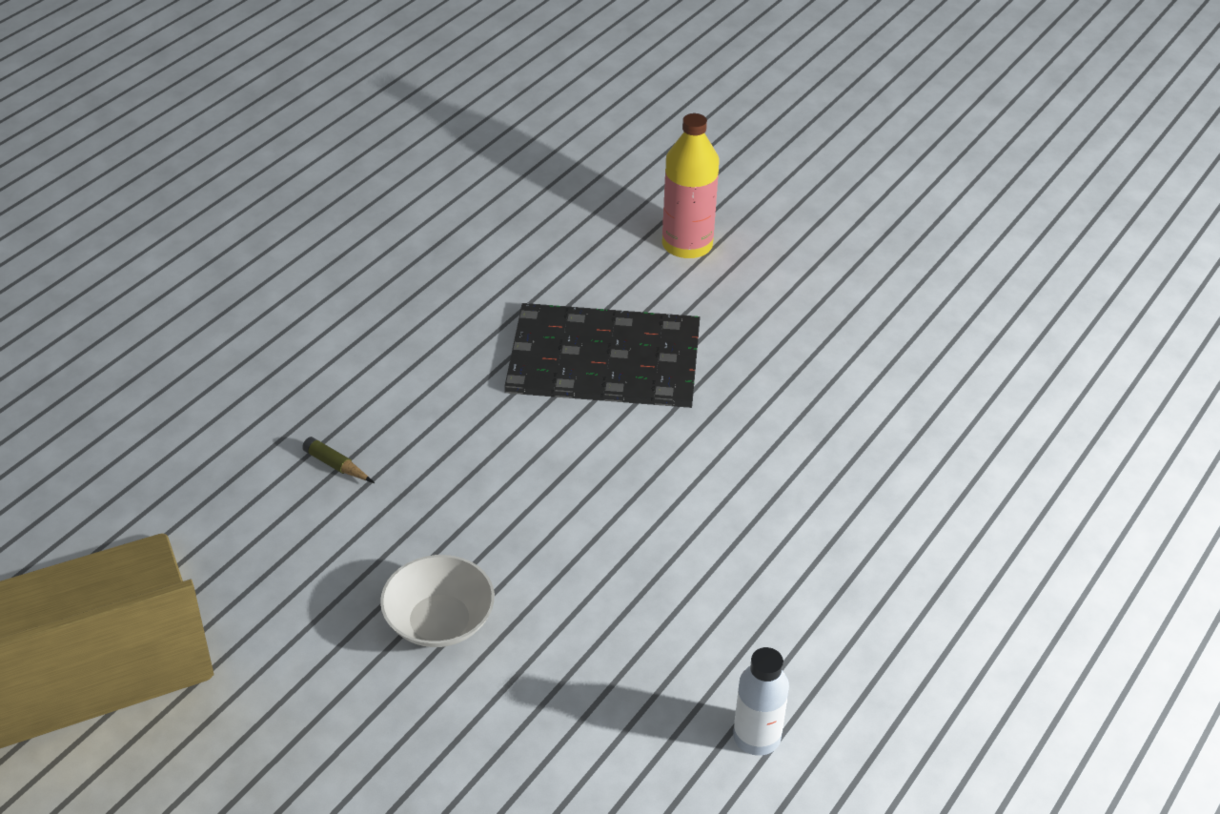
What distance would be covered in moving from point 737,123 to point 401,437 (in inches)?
30.36

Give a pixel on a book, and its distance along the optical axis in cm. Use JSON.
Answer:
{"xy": [604, 355], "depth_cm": 198.9}

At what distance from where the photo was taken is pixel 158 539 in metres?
1.77

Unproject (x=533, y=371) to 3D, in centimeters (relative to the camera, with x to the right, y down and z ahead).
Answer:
(-9.2, -4.3, 196.6)

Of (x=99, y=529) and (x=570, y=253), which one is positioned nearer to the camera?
(x=99, y=529)

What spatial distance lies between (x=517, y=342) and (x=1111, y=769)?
2.778ft

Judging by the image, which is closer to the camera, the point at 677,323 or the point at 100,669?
the point at 100,669

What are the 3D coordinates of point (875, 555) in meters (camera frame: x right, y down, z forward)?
(0.289, 0.161, 1.780)

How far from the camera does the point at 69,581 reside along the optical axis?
1.72 metres

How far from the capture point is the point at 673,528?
1.80 m

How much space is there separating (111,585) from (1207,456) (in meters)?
1.23

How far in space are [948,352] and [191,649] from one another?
0.98 metres

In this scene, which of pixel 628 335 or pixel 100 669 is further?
pixel 628 335

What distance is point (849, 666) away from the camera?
1673mm

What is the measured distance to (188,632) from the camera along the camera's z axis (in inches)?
61.19

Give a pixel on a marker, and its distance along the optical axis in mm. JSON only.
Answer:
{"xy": [333, 458], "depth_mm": 1848}

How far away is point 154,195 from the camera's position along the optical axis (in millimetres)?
2221

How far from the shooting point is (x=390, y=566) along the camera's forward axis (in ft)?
5.77

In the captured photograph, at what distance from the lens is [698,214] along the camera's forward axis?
209.3 cm
